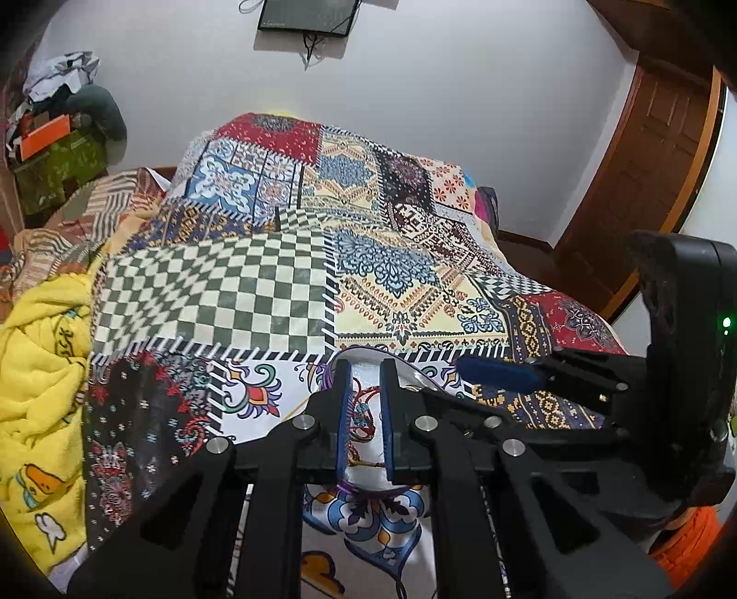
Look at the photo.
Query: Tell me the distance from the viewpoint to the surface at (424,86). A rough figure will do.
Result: 108 cm
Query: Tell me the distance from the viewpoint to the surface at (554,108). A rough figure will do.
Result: 116 cm
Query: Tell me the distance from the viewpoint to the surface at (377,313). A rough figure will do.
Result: 23 cm
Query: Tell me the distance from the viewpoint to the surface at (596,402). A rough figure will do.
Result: 11 cm
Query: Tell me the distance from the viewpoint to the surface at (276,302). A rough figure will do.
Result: 22 cm
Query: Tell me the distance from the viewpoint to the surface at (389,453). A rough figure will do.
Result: 7 cm
